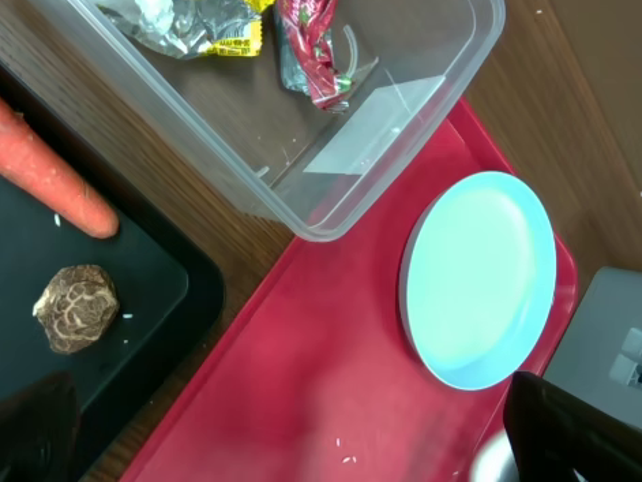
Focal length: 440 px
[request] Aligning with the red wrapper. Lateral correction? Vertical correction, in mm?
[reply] right: 9 millimetres / up: 68 millimetres
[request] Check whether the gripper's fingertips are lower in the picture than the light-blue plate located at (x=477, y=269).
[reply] yes
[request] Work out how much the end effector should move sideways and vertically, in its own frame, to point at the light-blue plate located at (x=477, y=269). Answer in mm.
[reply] right: 162 millimetres / down: 126 millimetres
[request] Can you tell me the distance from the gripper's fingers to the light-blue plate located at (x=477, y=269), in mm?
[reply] 339 millimetres
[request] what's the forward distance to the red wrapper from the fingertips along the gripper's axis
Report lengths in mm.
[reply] 242 millimetres
